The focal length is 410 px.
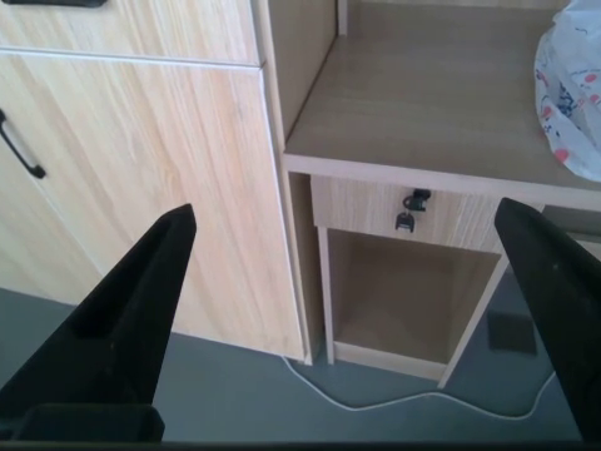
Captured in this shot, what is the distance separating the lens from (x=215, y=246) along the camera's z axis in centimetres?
67.9

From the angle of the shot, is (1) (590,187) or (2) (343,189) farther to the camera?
(2) (343,189)

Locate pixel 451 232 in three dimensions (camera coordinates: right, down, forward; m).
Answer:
(0.204, 0.010, 0.548)

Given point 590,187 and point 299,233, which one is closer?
point 590,187

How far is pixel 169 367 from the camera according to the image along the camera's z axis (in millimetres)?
1002

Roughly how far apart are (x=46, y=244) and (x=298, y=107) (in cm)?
61.6

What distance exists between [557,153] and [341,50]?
1.155ft

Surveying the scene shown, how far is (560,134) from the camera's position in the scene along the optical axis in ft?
1.49

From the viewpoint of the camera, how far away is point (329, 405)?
3.099 ft

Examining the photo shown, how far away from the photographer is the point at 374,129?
52.3cm

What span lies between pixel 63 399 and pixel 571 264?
112 mm

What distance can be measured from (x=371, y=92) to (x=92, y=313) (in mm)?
546

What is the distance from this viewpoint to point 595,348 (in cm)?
8.4

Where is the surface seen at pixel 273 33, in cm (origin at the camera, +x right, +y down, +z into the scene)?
(-2.6, -19.1, 41.3)

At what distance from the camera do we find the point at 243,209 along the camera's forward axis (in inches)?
23.41

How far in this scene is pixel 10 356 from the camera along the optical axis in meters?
1.01

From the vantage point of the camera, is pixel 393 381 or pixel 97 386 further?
pixel 393 381

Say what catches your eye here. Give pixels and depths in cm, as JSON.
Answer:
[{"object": "cabinet door", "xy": [93, 188], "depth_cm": 64.5}, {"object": "small drawer", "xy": [406, 213], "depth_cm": 52.5}]
